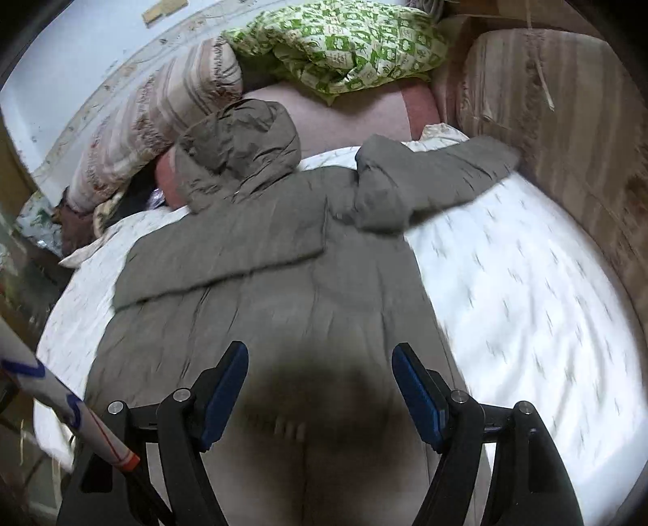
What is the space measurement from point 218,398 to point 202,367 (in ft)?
0.626

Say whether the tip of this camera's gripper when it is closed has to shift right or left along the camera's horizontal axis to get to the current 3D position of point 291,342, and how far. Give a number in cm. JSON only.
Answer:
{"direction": "left", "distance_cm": 2.8}

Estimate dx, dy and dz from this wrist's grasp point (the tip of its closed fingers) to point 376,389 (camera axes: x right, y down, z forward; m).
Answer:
(0.042, 0.049, 0.047)

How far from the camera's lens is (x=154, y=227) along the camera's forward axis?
1.858 feet

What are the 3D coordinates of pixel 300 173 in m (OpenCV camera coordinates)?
(-0.038, -0.201, 0.442)

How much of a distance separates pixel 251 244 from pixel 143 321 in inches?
8.29

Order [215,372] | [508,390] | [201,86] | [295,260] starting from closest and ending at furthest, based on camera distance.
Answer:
1. [215,372]
2. [508,390]
3. [295,260]
4. [201,86]

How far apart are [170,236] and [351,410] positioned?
43.1 centimetres

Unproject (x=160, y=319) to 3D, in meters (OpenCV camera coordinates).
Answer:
(-0.229, 0.058, 0.303)

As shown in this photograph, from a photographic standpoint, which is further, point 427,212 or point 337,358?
point 427,212

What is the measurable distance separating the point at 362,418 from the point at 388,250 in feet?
0.568

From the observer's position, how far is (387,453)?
0.464 ft

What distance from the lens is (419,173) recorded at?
11.47 inches

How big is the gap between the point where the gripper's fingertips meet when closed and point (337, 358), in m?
0.079

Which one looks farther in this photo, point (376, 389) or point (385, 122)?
point (385, 122)

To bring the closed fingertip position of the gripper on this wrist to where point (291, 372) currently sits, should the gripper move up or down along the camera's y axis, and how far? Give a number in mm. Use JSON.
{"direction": "down", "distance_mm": 44}

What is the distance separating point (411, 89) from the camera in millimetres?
450

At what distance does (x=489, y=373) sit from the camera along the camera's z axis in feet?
0.574

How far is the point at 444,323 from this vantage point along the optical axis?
225 mm

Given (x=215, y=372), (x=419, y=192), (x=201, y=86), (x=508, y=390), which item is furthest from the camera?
(x=201, y=86)

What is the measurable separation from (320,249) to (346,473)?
245 millimetres

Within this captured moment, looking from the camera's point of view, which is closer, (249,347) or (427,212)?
(249,347)

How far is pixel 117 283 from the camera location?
37.4cm

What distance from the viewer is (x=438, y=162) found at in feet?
1.120

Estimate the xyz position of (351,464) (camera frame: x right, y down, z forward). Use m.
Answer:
(0.023, 0.135, 0.144)

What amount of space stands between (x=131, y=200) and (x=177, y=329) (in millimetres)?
659

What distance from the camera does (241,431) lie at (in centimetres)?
17.6
